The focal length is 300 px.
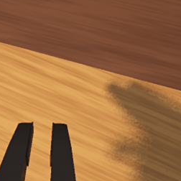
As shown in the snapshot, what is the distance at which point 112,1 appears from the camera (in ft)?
0.910

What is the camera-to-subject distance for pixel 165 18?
10.75 inches

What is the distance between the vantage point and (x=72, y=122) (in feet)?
0.815

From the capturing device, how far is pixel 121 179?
0.779 ft

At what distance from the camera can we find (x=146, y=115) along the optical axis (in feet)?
0.822

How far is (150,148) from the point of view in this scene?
0.800 ft

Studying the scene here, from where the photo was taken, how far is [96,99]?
254mm

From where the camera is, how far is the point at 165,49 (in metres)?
0.265

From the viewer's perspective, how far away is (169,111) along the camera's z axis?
0.252 metres
